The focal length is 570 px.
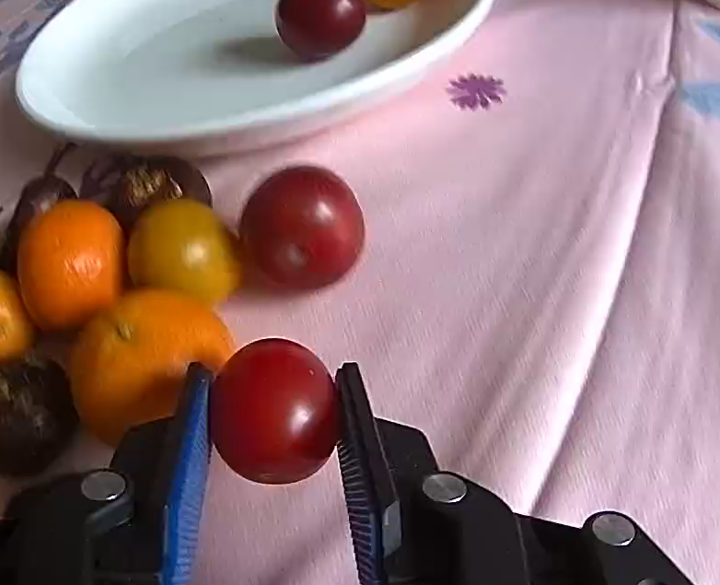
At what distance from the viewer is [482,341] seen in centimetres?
16.1

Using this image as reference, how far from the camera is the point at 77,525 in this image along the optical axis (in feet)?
0.211

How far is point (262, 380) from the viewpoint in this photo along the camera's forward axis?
0.109 m

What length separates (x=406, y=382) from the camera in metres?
0.158

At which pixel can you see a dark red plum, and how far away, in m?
(274, 409), 0.106 m

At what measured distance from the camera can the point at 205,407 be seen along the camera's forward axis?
106 mm

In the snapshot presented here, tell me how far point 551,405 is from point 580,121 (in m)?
0.124

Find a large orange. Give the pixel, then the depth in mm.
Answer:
(147, 361), 130 mm

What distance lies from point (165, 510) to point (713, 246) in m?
0.177

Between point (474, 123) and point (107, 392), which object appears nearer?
point (107, 392)

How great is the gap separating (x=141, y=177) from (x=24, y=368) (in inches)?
3.30

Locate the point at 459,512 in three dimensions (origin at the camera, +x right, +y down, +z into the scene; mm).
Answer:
(15, 31, 75)

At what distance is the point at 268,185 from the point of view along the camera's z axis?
0.540 feet

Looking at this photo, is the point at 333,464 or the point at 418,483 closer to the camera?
the point at 418,483

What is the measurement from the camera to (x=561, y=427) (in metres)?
0.141

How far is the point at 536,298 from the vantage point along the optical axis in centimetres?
16.7

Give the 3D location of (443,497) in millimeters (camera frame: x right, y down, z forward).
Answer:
(13, 30, 79)

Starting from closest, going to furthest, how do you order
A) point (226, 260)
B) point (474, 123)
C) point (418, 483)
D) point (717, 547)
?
point (418, 483) → point (717, 547) → point (226, 260) → point (474, 123)

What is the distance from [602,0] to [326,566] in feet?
0.998
